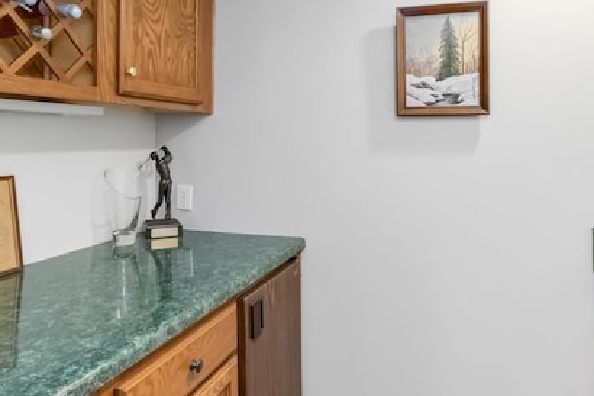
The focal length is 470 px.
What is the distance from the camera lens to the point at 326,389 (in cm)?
199

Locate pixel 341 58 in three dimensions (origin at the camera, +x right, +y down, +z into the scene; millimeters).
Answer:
(182, -568, 1861)

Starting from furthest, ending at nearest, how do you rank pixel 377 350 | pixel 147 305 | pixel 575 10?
1. pixel 377 350
2. pixel 575 10
3. pixel 147 305

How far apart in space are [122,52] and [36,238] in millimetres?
693

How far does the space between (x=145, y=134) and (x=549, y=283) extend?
5.83ft

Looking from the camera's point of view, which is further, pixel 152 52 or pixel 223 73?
pixel 223 73

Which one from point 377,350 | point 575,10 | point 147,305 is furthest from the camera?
point 377,350

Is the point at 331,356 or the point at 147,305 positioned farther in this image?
the point at 331,356

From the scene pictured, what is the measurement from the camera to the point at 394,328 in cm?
187

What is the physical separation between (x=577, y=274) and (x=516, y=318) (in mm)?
268

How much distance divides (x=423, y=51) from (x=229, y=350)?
48.9 inches

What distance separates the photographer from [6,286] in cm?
138

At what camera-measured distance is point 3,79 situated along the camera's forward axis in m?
1.16

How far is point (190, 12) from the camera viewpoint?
1864 millimetres

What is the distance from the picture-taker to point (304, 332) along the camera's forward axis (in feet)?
6.58

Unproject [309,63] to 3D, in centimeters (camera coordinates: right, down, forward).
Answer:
(5, -56, 191)

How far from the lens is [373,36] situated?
5.93ft

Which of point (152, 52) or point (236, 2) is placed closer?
point (152, 52)

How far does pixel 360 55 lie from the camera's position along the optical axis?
6.01ft

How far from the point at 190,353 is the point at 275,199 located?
35.8 inches

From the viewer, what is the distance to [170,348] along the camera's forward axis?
114cm

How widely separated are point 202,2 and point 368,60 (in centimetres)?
74

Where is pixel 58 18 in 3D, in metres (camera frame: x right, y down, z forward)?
(-0.66, -0.50, 1.31)
